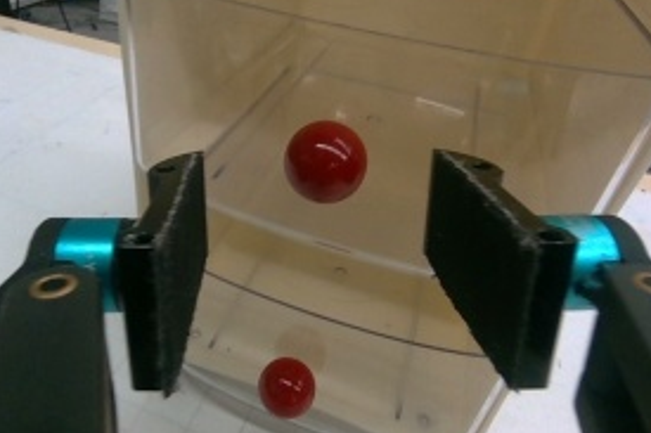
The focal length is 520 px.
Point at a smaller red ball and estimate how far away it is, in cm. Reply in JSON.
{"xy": [285, 379], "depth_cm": 15.1}
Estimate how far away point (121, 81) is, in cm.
44.7
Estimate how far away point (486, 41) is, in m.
0.243
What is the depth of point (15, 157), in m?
0.337
